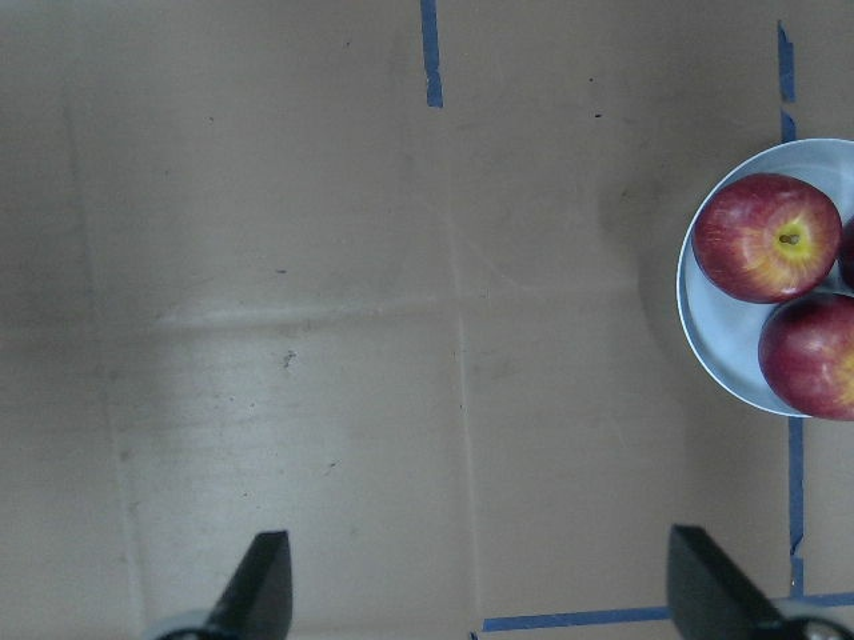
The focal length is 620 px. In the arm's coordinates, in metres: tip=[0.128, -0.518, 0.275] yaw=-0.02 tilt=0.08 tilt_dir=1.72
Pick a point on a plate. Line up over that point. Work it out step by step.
Plate: pixel (707, 322)
Spot straight below the gripper: (454, 389)
Offset right in the picture ≈ 0.170 m
Offset up in the picture ≈ 0.044 m
Picture right, in the arm's axes = (cos(yaw), sin(yaw)) = (cos(-0.02), sin(-0.02)) = (1.000, -0.020)
Picture up, in the arm's axes = (-sin(yaw), cos(yaw)) = (0.020, 1.000)
Move = offset right × picture right + offset up × picture up = 0.170 × (1.000, -0.020) + 0.044 × (0.020, 1.000) = (0.171, 0.041) m
New position = tip + move = (0.128, -0.518) + (0.171, 0.041) = (0.299, -0.477) m
Distance to move = √(0.171² + 0.041²) = 0.176 m
Lined up already (within 0.02 m)? 0.176 ≥ 0.02, so no
